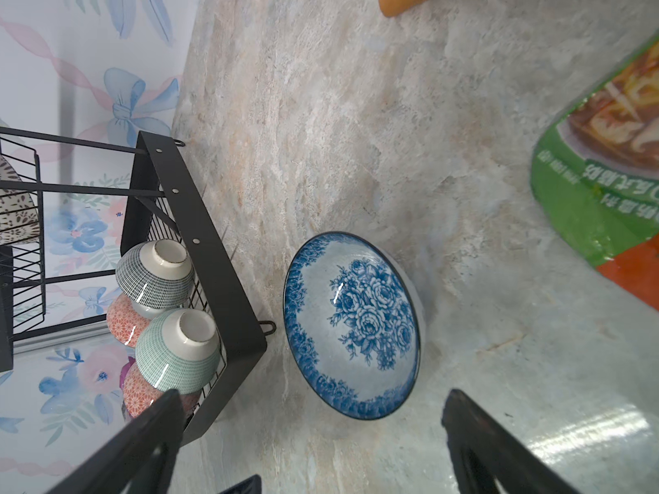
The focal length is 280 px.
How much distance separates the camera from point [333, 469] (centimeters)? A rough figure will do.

About 28 cm from the camera.

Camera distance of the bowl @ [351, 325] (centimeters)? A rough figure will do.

Close to 24 cm.

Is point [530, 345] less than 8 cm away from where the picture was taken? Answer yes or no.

No

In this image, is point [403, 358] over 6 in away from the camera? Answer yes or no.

Yes

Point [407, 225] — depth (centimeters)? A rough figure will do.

That's 22 cm.

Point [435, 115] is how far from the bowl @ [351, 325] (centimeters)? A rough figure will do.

17 cm

